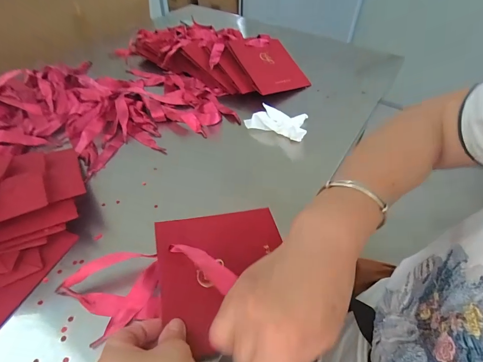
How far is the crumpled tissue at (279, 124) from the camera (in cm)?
49.5
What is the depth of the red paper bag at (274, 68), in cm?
59.0
